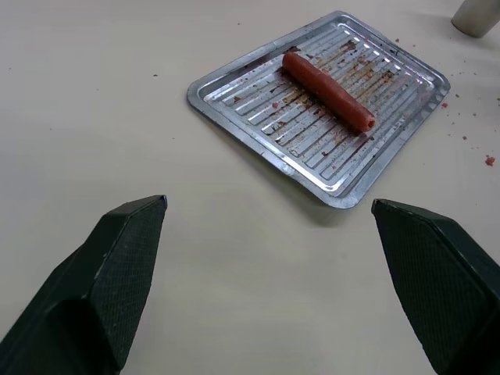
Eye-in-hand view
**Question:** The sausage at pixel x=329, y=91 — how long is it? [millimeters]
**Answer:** Approximately 96 millimeters.

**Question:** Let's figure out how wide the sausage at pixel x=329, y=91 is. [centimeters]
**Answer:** The sausage at pixel x=329, y=91: about 1.9 centimeters.

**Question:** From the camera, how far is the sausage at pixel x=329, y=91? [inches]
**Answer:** I'd estimate 9.6 inches.

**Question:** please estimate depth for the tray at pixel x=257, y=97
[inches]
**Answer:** Looks like 9.5 inches.

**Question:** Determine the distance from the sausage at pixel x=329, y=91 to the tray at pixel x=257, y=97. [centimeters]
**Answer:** I get 5.7 centimeters.

